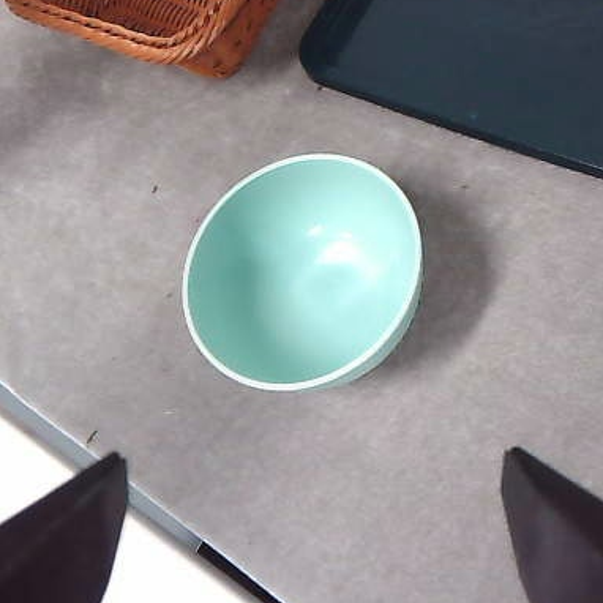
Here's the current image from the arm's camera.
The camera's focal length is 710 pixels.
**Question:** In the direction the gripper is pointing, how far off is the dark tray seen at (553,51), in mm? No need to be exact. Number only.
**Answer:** 302

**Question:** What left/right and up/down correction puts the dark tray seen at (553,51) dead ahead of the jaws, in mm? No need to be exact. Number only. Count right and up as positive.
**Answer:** 128, 59

